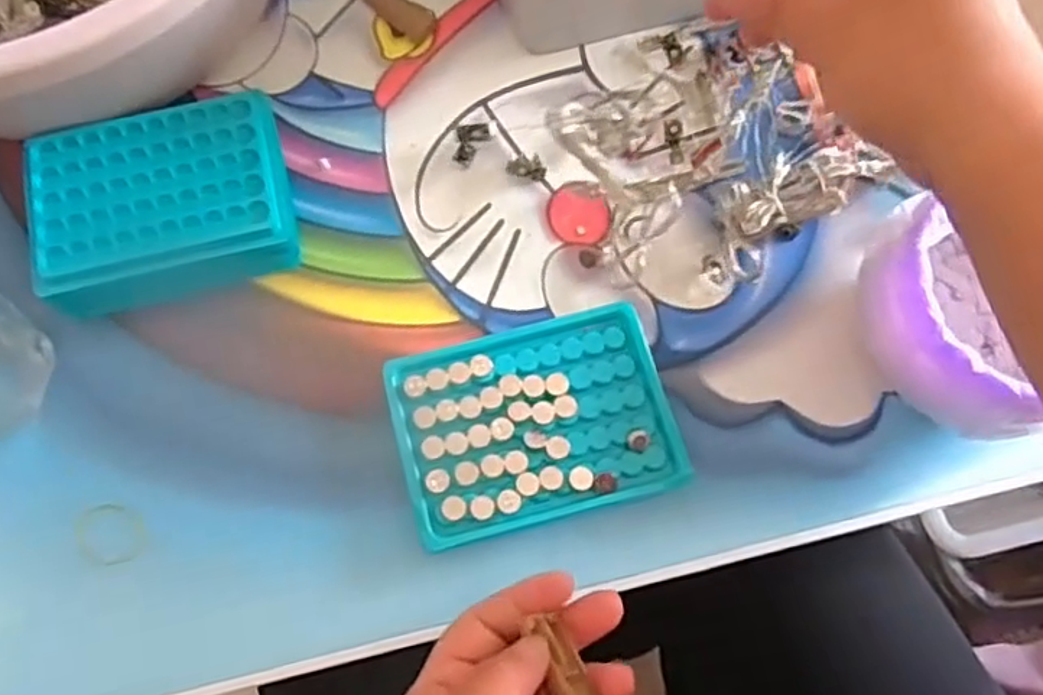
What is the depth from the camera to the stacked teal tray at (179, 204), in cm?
44.9
